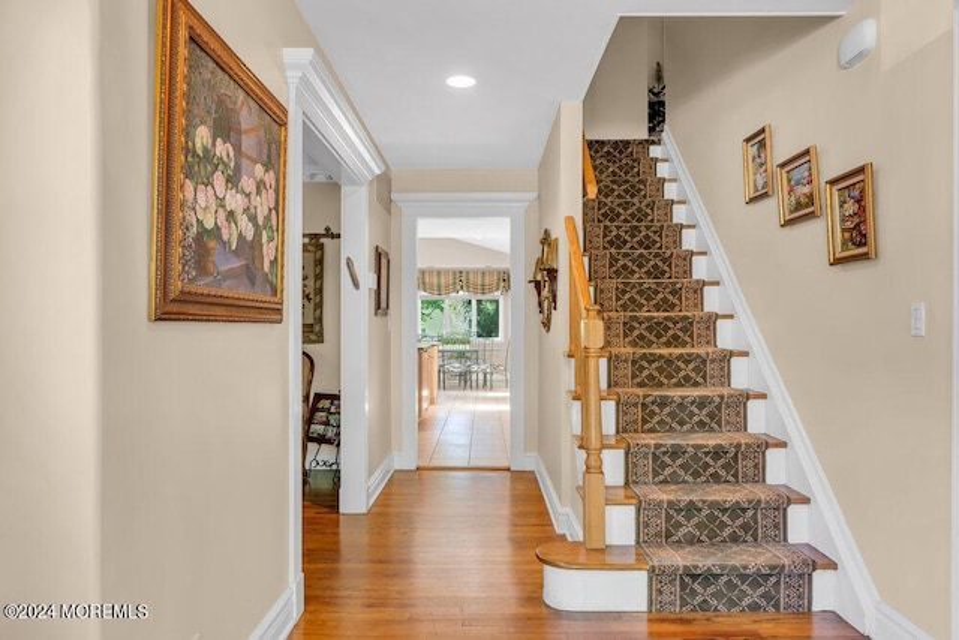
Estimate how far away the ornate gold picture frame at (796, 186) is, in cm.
288.3
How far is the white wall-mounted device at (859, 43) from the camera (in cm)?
240.4
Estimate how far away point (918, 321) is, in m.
2.092
